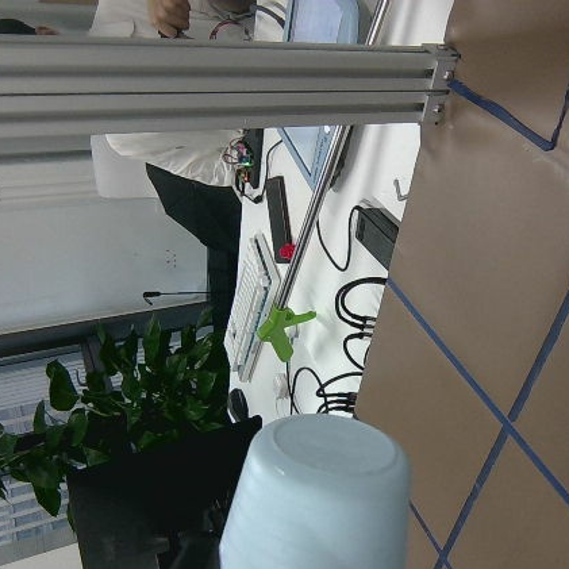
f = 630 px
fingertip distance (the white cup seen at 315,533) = 0.041 m
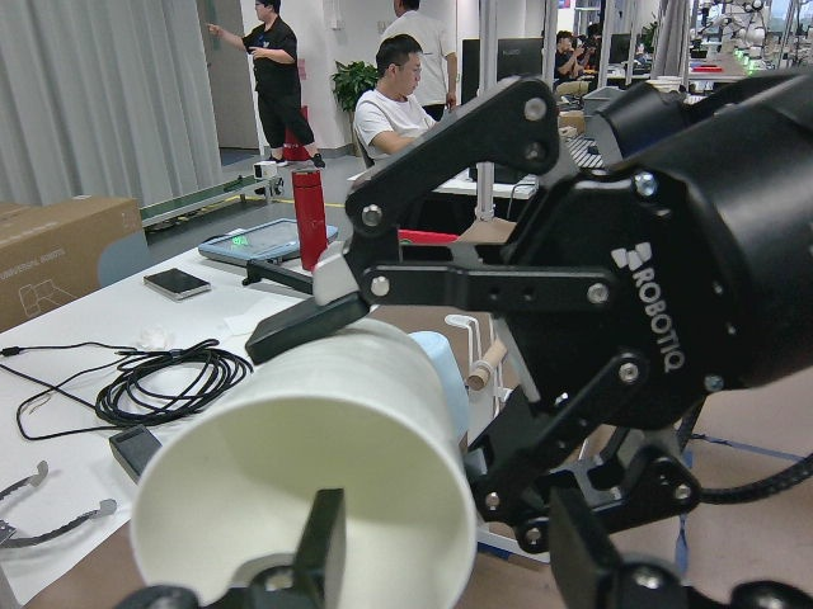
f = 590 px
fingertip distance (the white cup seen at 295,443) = 0.050 m
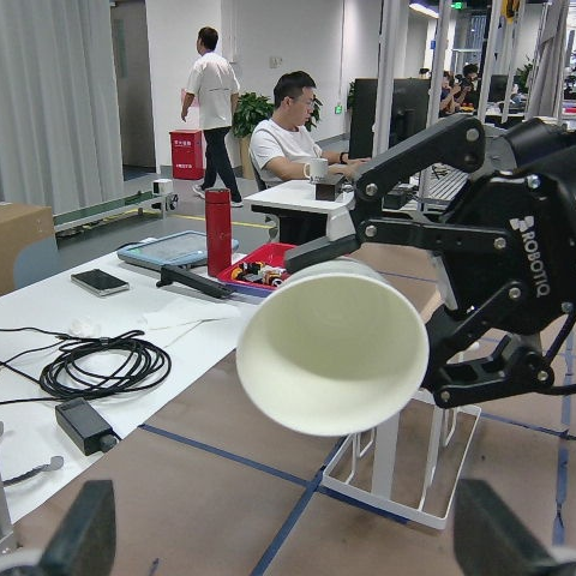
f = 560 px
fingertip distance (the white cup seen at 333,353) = 0.108 m
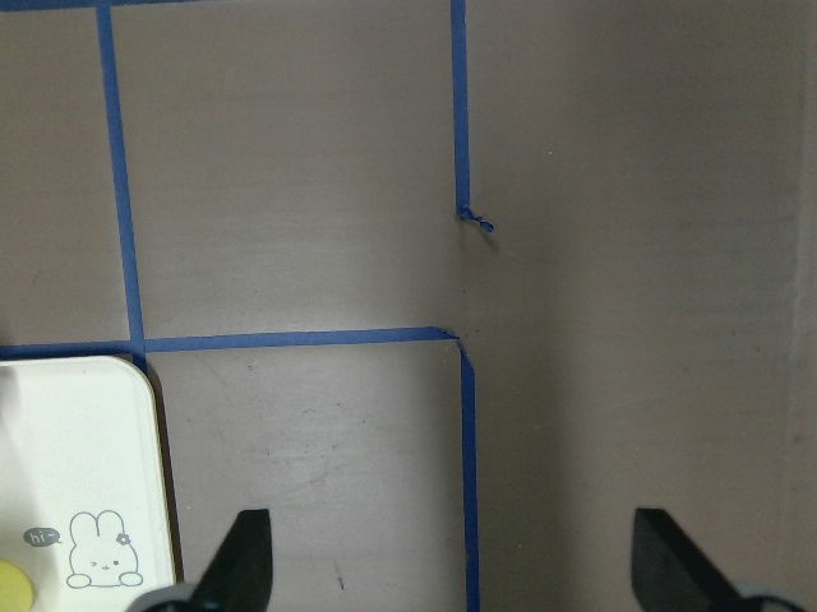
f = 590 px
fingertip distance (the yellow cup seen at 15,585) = 0.444 m
